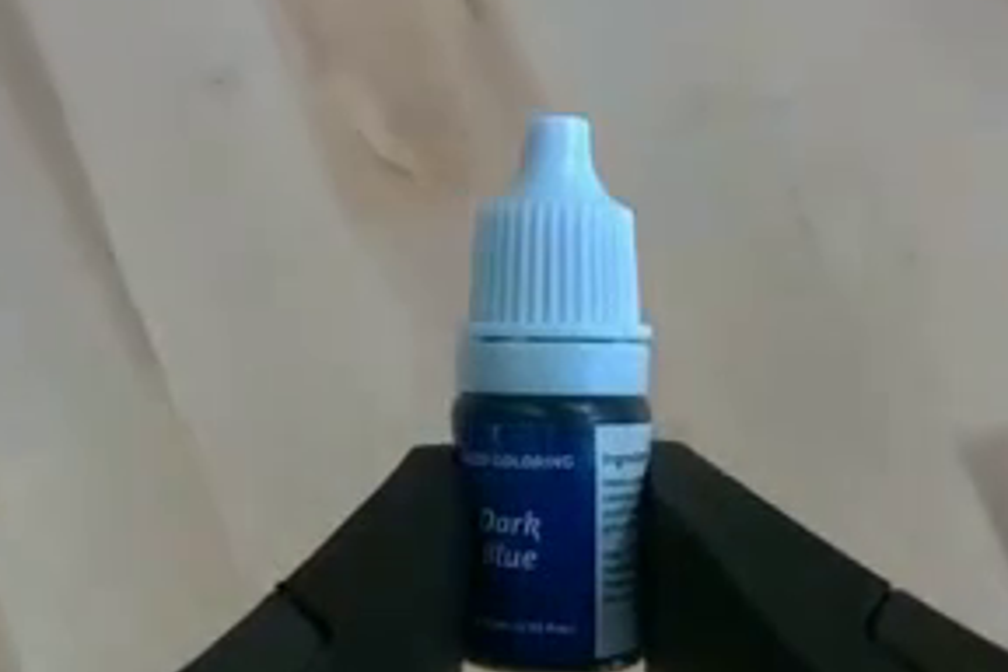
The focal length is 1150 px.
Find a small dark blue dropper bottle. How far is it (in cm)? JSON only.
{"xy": [551, 411], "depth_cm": 9.4}
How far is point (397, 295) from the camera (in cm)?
21.5
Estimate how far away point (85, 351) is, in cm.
21.9
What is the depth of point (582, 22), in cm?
21.6
